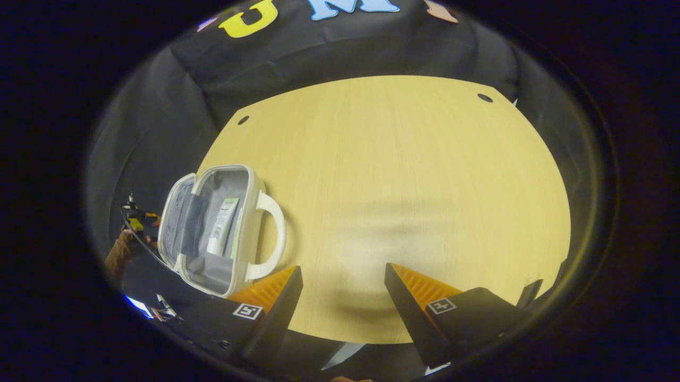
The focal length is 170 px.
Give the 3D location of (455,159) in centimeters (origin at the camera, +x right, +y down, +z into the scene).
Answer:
(20.8, -7.4, 25.3)

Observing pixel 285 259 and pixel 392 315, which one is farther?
pixel 285 259

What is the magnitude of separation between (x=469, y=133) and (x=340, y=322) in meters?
0.47

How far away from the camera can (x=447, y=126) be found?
0.932 ft

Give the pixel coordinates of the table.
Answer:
(404, 175)

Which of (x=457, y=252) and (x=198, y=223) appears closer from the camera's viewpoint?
(x=457, y=252)

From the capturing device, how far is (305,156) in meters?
0.34

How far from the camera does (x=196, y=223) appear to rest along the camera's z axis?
0.29 meters

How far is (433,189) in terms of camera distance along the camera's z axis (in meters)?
0.25

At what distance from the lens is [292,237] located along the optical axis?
0.899 ft

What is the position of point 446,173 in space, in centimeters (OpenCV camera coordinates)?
(18.1, -4.3, 24.9)

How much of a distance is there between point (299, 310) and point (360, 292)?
0.365ft

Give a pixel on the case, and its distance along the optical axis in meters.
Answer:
[212, 228], 0.295 meters

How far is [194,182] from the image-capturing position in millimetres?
307

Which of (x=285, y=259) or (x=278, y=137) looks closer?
(x=285, y=259)

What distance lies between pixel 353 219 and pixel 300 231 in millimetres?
92

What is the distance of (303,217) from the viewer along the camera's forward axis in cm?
28.4

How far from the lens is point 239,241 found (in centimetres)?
21.3

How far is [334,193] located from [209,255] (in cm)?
33.2
